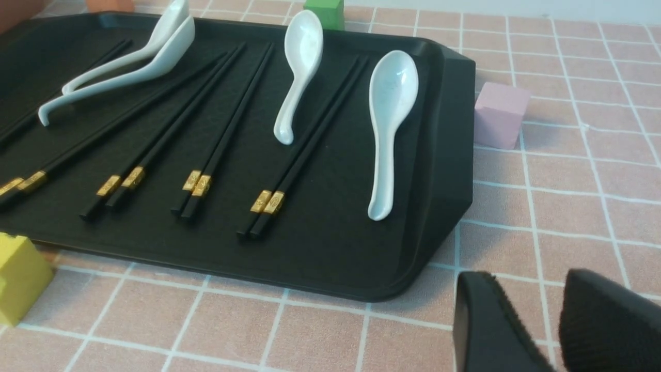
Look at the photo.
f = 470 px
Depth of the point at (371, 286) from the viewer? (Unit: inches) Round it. I'd say 10 in.
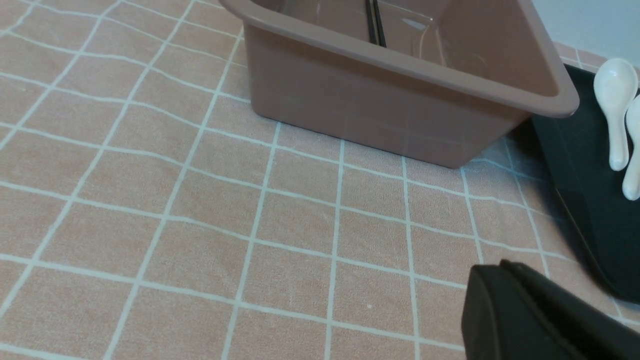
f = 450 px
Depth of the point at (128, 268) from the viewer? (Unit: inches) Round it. I'd say 9 in.
